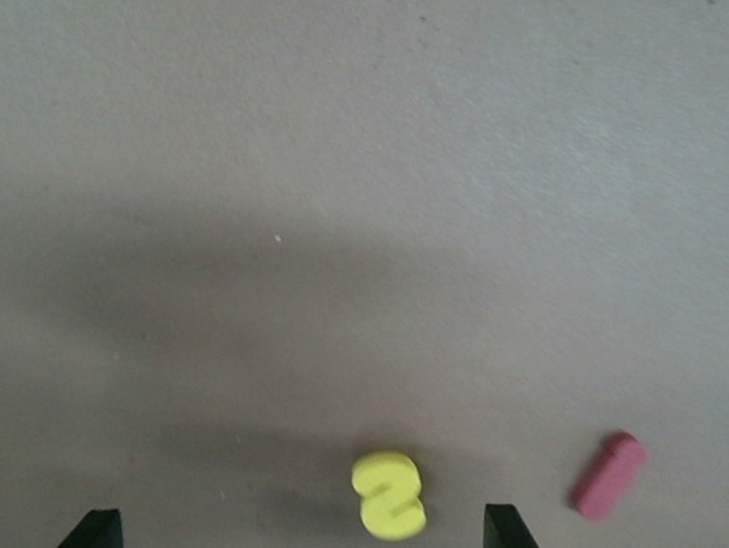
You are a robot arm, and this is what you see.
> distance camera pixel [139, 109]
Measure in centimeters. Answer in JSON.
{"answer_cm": 17.7}
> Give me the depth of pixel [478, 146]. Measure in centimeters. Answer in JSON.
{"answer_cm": 17.7}
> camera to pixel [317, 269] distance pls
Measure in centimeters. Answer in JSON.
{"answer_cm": 18.2}
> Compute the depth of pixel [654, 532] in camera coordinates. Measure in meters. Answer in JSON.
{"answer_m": 0.191}
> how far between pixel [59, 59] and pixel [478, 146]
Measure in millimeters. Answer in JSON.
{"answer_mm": 124}
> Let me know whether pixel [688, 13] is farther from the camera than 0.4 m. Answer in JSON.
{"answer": false}
